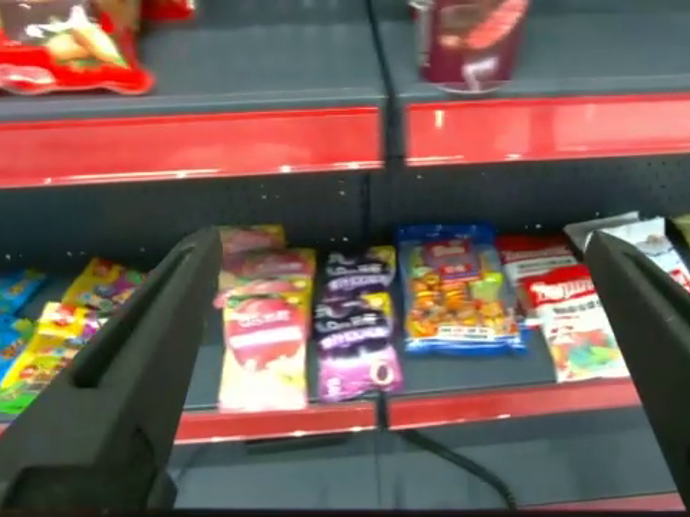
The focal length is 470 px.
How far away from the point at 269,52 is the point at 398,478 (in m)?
0.814

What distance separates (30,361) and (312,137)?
0.560 metres

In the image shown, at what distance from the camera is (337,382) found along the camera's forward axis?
61.2cm

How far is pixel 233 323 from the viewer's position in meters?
0.656

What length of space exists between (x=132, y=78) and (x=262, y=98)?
3.55 inches

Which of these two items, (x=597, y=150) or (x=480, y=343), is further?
(x=480, y=343)

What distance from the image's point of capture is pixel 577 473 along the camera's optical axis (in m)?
0.900

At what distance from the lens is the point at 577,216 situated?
790 mm

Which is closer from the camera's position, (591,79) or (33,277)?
(591,79)

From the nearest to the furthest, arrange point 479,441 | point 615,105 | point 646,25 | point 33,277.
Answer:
1. point 615,105
2. point 646,25
3. point 33,277
4. point 479,441

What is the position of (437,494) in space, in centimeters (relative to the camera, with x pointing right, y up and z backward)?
(17.8, -45.4, -88.8)

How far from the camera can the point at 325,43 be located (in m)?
0.380

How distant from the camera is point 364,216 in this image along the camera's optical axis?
0.765 meters

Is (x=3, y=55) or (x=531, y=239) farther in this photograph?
(x=531, y=239)

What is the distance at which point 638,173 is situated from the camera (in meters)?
0.736

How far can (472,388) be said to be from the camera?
0.607 metres

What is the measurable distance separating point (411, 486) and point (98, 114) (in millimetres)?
843

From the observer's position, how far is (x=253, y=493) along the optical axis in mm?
900

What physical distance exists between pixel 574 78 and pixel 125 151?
30.0 cm

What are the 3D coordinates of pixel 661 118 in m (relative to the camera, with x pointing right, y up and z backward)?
(0.214, 0.094, -0.308)

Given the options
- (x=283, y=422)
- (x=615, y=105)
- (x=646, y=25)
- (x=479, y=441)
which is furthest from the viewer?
(x=479, y=441)

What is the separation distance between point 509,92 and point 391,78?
0.080 m

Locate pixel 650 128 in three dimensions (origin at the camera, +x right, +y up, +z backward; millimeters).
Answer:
(207, 88, -311)
